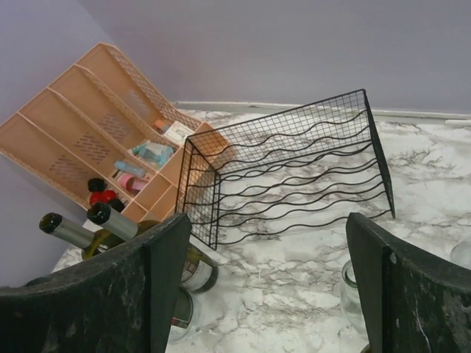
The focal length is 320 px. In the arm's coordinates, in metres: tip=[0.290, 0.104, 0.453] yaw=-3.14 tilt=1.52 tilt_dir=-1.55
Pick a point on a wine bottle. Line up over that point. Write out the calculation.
Wine bottle: at (96, 242)
Going straight down, the gripper lands: below the image
Offset right in the image ≈ -0.352 m
Offset up in the image ≈ 0.134 m
Image right, in the arm's axes = (cos(yaw), sin(yaw)) = (cos(-3.14), sin(-3.14)) = (-1.000, -0.002)
Image up, in the arm's axes = (-sin(yaw), cos(yaw)) = (0.002, -1.000)
Move = offset right · image right + offset up · image up = -0.352 · (-1.000, -0.002) + 0.134 · (0.002, -1.000) = (0.352, -0.133) m
Goal = tip + move = (0.290, 0.104) + (0.352, -0.133) = (0.642, -0.029) m
Length of the move = √(0.352² + (-0.133)²) = 0.376 m
Lined up already (within 0.02 m)? 0.376 ≥ 0.02, so no
